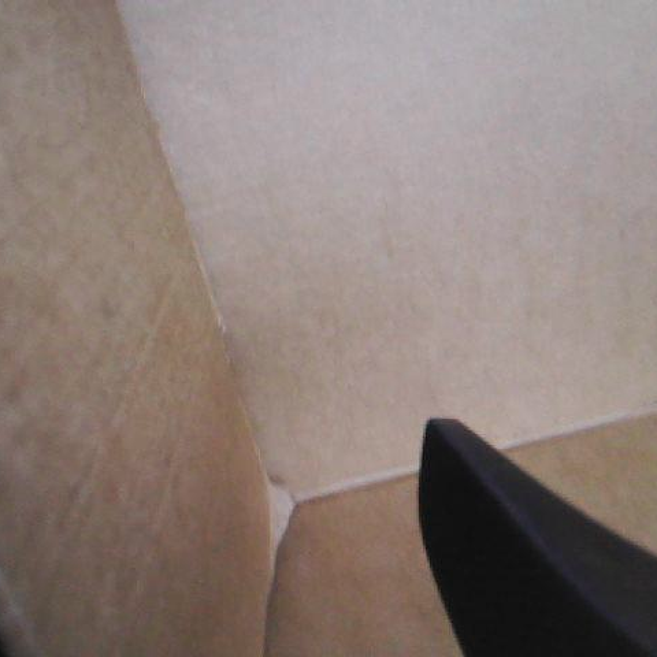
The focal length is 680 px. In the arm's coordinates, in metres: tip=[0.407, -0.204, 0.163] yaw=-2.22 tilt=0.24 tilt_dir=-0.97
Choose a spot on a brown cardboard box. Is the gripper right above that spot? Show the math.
Brown cardboard box: at (418, 211)
Spot straight below the gripper: (234, 364)
Error right in the picture ≈ 0.054 m
Error up in the picture ≈ 0.043 m
Picture right, in the arm's axes = (cos(yaw), sin(yaw)) = (cos(-2.22), sin(-2.22)) = (-0.605, -0.797)
Picture up, in the arm's axes = (-sin(yaw), cos(yaw)) = (0.797, -0.605)
Move = error right × picture right + error up × picture up = 0.054 × (-0.605, -0.797) + 0.043 × (0.797, -0.605) = (0.002, -0.069) m
Goal = tip + move = (0.407, -0.204) + (0.002, -0.069) = (0.409, -0.273) m
Length of the move = √(0.002² + (-0.069)²) = 0.069 m
Lined up (within 0.02 m)? 0.069 ≥ 0.02, so no
